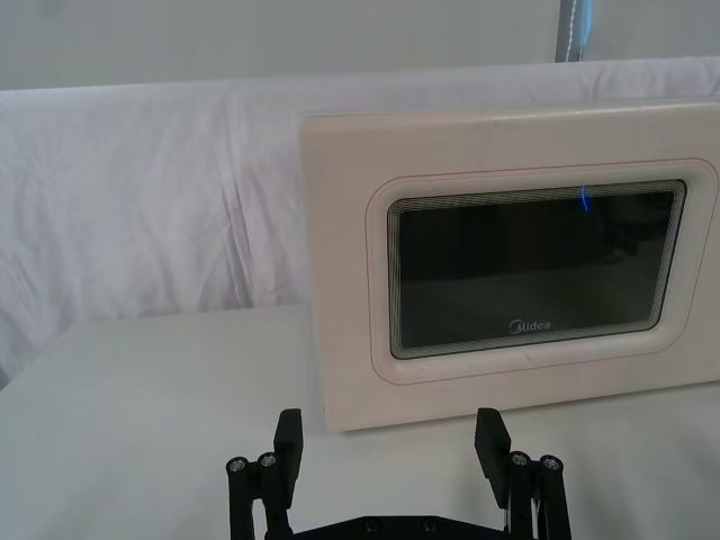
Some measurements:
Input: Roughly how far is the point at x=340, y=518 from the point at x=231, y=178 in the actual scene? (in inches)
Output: About 18.7 in, straight-line.
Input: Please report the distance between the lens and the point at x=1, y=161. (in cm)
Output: Its depth is about 59.0 cm.
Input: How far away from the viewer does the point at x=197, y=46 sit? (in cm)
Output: I'd say 80.5 cm.
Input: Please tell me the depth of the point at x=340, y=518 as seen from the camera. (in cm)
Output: It's roughly 31.0 cm from the lens.
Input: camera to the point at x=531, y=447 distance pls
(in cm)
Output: Close to 35.4 cm.
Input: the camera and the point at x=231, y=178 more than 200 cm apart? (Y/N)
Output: N
